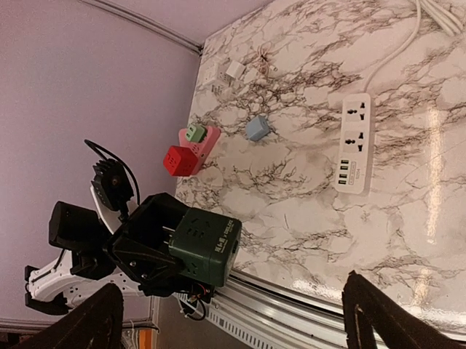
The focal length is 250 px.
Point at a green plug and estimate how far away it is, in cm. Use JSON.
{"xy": [196, 132], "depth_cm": 61.1}
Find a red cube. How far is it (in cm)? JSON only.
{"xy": [180, 160], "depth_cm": 60.7}
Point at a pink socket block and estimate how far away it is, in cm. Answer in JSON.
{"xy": [201, 149], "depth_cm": 64.6}
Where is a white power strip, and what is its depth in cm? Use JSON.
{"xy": [354, 152], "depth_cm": 34.3}
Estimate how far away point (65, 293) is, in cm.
43.1
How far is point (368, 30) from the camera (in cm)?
36.9
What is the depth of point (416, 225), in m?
0.276
